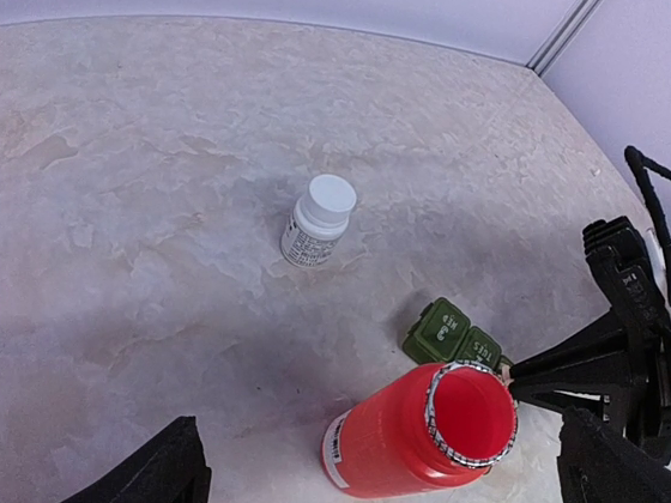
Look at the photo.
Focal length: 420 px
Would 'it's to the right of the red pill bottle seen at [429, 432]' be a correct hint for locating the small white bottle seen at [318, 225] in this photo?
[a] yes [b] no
[b]
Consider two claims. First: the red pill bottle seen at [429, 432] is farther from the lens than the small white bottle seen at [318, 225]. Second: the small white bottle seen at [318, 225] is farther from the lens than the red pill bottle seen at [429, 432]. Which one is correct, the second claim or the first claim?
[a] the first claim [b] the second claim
[b]
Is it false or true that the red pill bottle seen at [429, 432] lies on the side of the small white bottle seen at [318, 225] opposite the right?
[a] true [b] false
[b]
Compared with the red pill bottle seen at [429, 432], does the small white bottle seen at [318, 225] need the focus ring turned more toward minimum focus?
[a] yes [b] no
[b]
